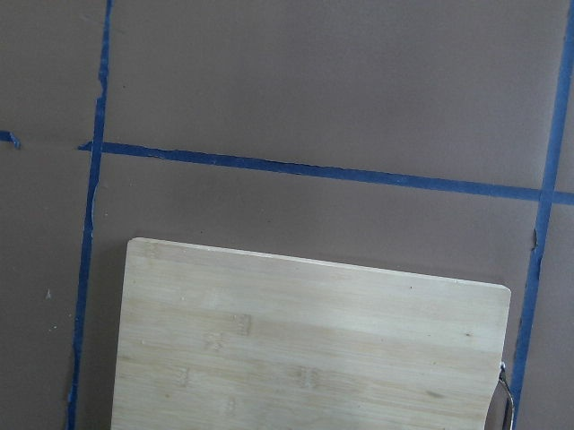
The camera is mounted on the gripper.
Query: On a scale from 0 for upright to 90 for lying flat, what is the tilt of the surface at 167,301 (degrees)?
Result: 89
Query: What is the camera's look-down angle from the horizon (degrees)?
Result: 84
